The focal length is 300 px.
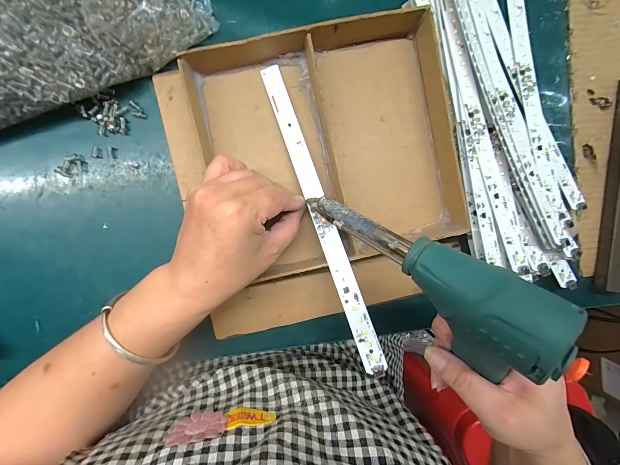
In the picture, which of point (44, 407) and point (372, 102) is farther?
point (372, 102)

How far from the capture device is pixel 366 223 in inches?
8.30

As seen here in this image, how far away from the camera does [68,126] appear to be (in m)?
0.28

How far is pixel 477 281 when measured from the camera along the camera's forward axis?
0.16 meters

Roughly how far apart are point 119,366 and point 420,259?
0.739 feet

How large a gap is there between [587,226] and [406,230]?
7.32 inches

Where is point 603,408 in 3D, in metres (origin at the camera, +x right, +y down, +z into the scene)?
(1.041, 0.624, 1.055)

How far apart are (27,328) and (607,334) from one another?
4.573ft

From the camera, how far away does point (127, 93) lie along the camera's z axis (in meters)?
0.28

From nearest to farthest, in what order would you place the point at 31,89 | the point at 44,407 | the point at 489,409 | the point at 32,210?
1. the point at 489,409
2. the point at 44,407
3. the point at 31,89
4. the point at 32,210

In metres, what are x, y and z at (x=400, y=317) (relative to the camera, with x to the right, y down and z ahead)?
(0.092, 0.086, 0.302)

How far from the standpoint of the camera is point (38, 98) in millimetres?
248

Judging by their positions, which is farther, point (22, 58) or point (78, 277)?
point (78, 277)

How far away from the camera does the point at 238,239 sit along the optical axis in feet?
0.64

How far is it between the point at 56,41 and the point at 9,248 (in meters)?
0.19

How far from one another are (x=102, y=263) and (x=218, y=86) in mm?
201

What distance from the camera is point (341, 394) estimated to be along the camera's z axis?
0.25m

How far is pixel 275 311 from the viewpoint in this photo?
29.1cm

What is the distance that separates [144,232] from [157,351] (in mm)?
116

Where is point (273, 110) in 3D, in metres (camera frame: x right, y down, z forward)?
(-0.035, -0.115, 0.281)

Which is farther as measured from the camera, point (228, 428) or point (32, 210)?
point (32, 210)

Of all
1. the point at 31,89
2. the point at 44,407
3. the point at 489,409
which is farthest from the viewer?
the point at 31,89

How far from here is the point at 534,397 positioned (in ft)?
0.61
